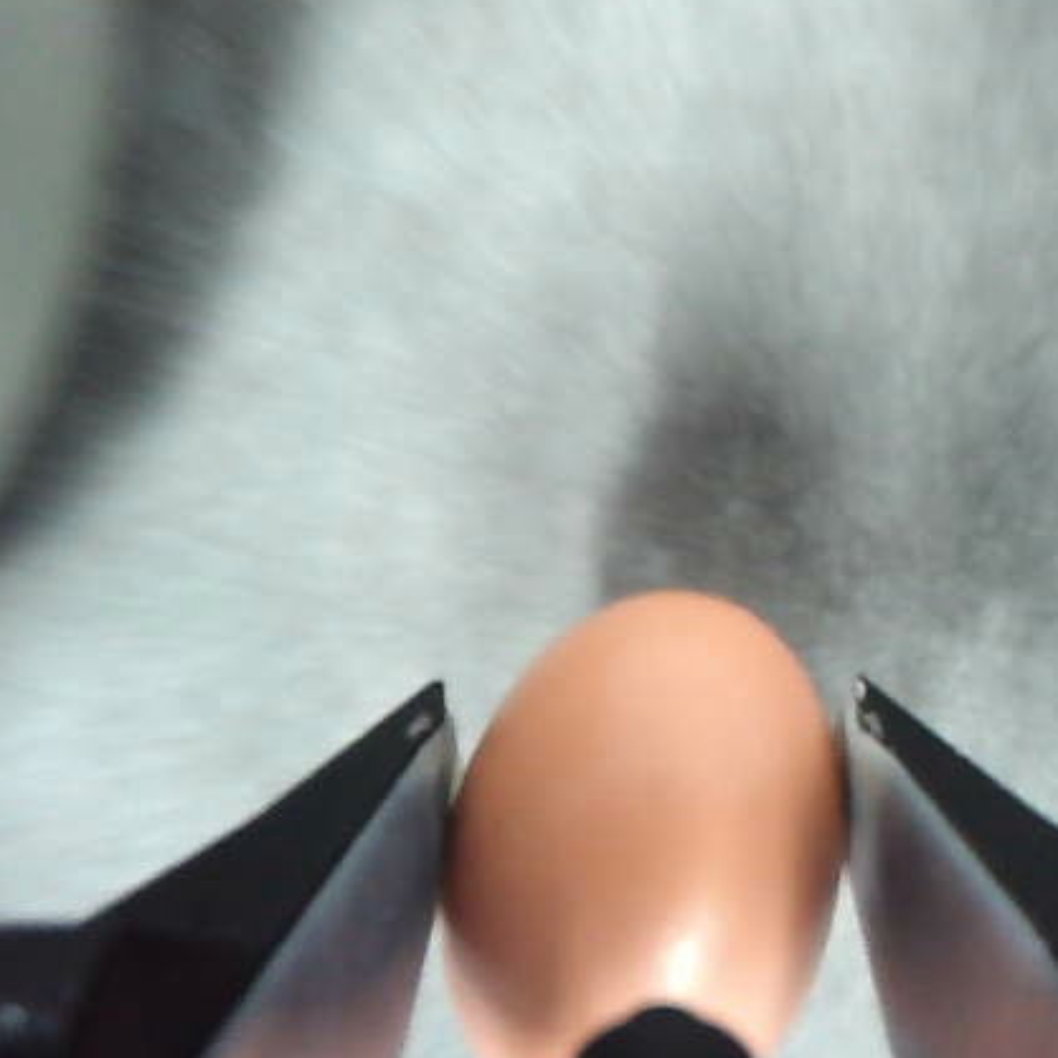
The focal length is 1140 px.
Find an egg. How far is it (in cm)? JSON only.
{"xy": [645, 851], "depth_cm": 10.2}
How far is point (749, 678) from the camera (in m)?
0.116
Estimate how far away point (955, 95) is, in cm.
15.1
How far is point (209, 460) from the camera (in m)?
0.175
